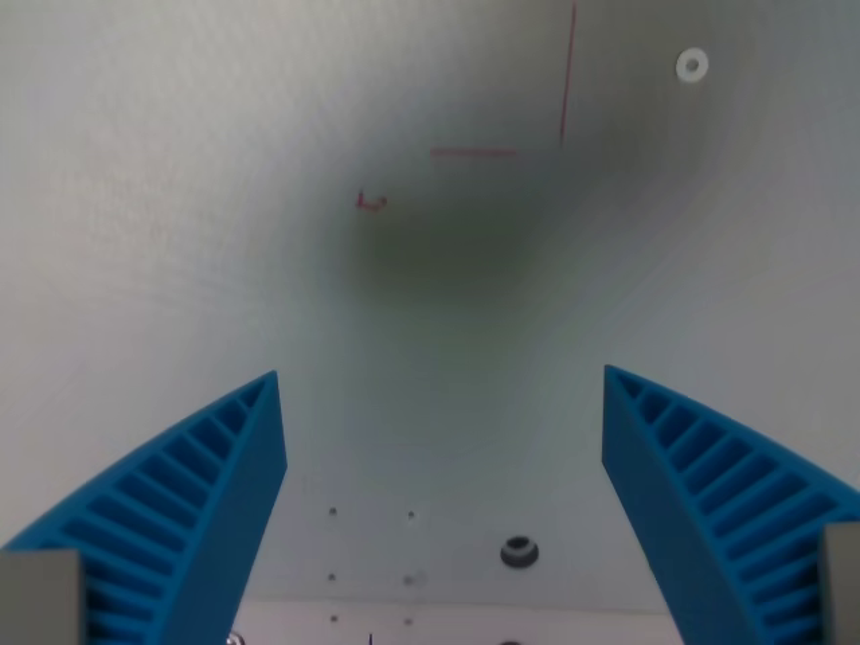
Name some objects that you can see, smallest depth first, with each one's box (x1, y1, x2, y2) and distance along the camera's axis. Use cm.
- white washer: [676, 48, 710, 83], 30.1 cm
- black rubber grommet: [500, 536, 539, 570], 38.0 cm

